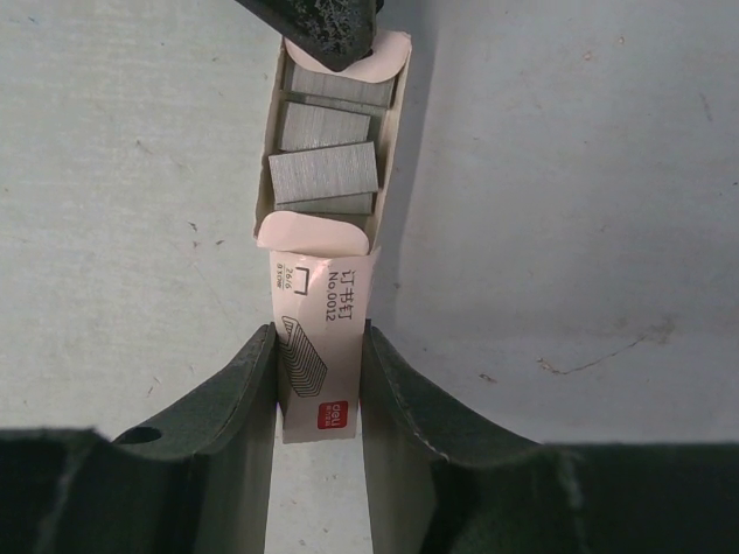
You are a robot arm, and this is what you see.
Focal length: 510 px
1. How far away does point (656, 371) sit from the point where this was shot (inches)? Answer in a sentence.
Its depth is about 6.4 inches.
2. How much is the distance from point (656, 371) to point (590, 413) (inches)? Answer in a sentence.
The distance is about 0.9 inches.
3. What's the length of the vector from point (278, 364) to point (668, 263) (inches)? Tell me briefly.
4.5 inches
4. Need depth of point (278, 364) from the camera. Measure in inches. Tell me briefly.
Close to 5.3 inches.
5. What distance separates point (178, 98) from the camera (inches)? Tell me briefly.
Around 5.1 inches.
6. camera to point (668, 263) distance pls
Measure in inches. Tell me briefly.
Roughly 5.9 inches from the viewpoint.
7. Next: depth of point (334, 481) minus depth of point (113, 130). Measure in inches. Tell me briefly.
Close to 1.7 inches.
